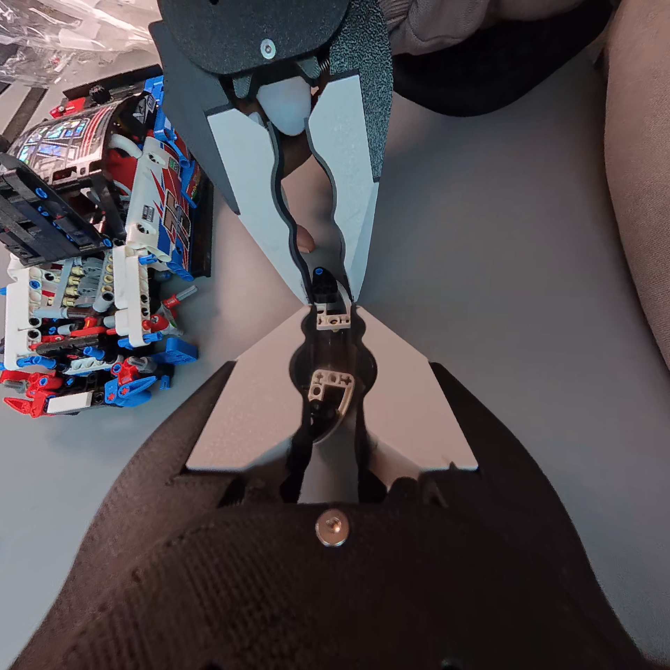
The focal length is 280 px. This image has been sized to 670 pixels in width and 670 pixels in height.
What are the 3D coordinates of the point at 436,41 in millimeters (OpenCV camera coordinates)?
(71, -207, 198)

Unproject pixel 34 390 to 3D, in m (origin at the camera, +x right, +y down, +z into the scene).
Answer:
(-0.181, 0.033, 0.169)

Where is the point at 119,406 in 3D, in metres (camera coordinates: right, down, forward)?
(-0.129, 0.043, 0.168)

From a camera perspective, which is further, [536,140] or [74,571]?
[536,140]

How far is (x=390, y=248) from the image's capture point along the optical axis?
7.59 inches

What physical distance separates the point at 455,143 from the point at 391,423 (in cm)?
23.7

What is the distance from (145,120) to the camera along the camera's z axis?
0.202 metres

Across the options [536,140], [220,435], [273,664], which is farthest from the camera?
[536,140]

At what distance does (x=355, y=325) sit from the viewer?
0.124 meters

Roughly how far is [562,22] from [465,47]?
2.94 inches

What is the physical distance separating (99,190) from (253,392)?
17.4 cm

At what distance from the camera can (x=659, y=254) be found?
0.139 meters

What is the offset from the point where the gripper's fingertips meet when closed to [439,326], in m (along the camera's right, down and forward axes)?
(0.062, 0.009, 0.015)

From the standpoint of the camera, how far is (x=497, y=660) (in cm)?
3.7

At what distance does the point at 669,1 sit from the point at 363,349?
22.5 centimetres

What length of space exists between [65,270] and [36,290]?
0.020 m

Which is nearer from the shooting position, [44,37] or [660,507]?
[660,507]

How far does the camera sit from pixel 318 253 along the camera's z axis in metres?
0.201

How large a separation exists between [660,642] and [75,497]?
0.282 m

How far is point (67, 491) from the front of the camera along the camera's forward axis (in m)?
0.166

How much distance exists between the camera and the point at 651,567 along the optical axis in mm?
115

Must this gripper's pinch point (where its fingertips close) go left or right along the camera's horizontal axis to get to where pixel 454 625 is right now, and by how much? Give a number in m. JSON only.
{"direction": "right", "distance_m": 0.017}

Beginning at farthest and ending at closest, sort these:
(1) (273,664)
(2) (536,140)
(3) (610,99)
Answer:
(2) (536,140), (3) (610,99), (1) (273,664)

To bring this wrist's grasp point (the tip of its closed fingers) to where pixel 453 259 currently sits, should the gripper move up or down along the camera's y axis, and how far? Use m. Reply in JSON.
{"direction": "up", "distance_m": 0.035}

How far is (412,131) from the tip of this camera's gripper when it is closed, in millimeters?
182

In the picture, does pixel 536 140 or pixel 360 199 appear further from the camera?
pixel 536 140

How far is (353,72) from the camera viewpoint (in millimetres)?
116
